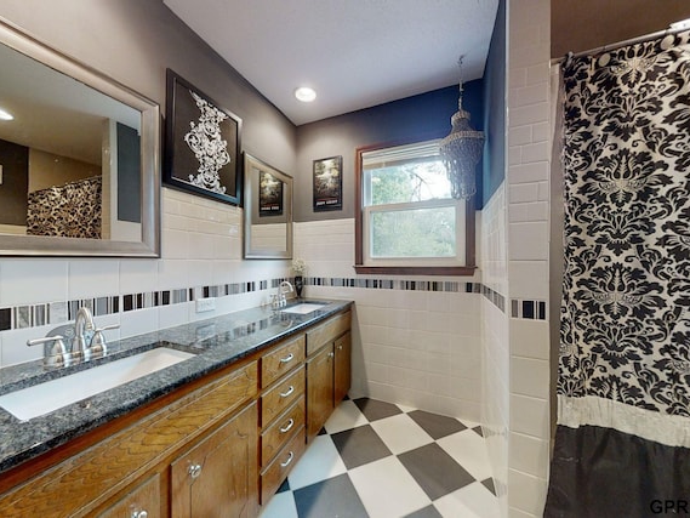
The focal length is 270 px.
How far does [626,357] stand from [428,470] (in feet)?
3.86

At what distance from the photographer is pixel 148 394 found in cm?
74

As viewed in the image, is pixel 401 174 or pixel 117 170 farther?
pixel 401 174

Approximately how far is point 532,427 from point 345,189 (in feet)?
6.51

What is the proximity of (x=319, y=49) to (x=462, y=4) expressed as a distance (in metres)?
0.82

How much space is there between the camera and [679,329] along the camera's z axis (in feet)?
2.95

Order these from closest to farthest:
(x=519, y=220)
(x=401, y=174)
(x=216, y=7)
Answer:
1. (x=519, y=220)
2. (x=216, y=7)
3. (x=401, y=174)

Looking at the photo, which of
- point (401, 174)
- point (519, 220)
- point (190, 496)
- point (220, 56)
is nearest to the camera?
point (190, 496)

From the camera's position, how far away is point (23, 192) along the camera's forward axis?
0.95 meters

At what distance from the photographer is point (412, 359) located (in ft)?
7.22

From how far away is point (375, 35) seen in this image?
162 centimetres

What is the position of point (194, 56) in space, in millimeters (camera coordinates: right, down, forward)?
(-879, -1184, 1601)

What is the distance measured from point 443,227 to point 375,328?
995 mm

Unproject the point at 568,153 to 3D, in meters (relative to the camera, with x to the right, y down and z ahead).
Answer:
(0.84, -0.40, 1.03)

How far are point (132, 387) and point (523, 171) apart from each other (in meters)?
1.55

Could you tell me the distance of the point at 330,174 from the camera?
8.07 ft

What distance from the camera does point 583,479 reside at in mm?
956

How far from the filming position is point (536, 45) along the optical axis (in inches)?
42.8

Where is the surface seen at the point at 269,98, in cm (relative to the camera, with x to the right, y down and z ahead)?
(-60, -129, 220)

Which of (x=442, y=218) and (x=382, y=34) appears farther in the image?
(x=442, y=218)

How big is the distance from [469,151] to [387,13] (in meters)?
0.88

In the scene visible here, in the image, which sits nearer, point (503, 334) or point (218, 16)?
point (503, 334)

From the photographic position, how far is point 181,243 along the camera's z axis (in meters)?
1.50
